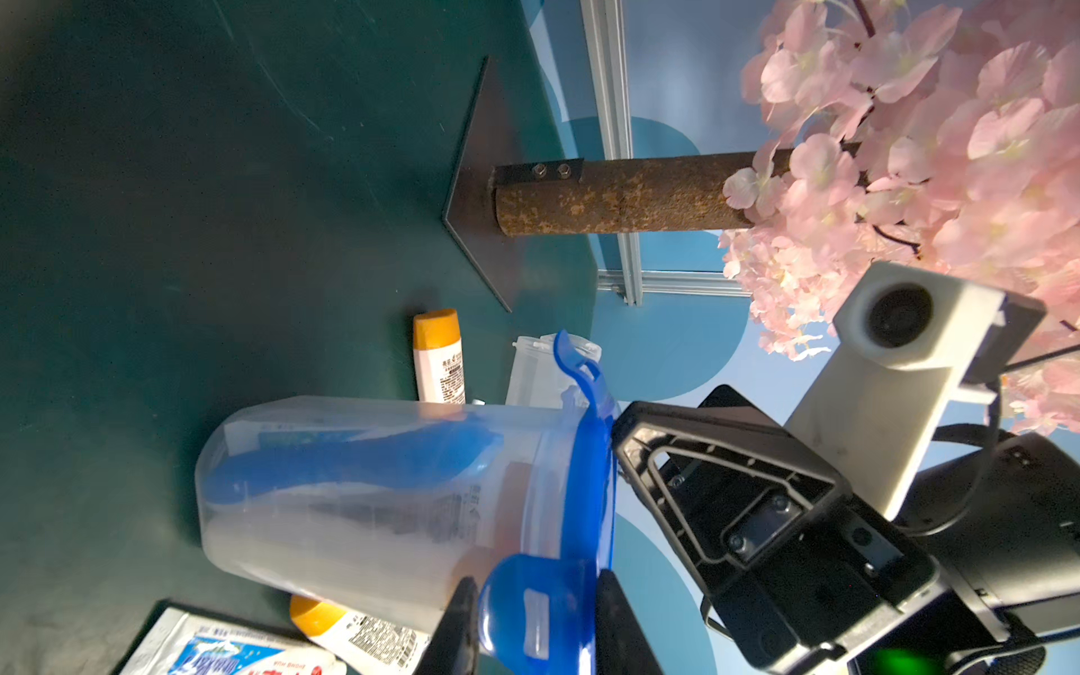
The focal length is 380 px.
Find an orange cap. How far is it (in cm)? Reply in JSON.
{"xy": [436, 331], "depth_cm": 23.7}
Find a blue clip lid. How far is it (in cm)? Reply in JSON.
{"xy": [538, 596], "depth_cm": 8.4}
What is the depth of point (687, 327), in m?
0.786
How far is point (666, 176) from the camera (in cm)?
27.5
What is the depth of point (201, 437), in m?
0.139
